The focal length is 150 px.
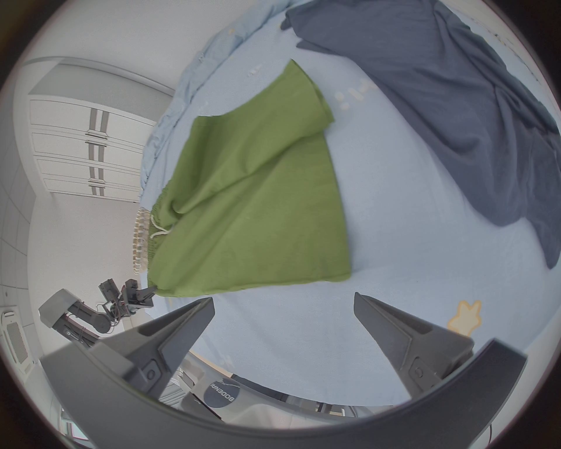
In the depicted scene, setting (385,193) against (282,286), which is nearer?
(385,193)

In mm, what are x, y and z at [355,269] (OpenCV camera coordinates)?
(64, 38, 117)

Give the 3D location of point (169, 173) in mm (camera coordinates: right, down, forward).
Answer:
(-402, -188, 462)

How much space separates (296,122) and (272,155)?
0.045 metres

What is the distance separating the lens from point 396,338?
4.5 cm

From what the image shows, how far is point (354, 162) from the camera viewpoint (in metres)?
0.124

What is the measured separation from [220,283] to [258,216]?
11.5cm

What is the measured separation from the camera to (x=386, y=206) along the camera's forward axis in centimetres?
10.7

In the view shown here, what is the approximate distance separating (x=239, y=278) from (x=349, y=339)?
5.61 inches

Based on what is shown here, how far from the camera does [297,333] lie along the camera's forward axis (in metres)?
0.142

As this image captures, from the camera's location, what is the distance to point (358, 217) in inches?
4.70

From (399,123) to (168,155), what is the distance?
0.748 m

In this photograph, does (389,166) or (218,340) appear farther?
(218,340)

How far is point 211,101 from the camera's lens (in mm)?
329

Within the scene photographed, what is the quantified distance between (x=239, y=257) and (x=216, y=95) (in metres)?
0.438

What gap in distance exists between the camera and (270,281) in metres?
0.160

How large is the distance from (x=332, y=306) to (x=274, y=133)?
18.6 cm

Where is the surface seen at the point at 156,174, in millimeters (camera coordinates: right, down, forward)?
(-653, -268, 644)

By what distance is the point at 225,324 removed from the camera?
0.692 feet

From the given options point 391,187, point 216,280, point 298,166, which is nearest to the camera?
point 391,187

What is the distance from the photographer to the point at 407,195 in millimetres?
97

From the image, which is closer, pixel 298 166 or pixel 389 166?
pixel 389 166

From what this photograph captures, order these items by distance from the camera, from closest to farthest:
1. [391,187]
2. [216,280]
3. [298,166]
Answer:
[391,187] < [298,166] < [216,280]
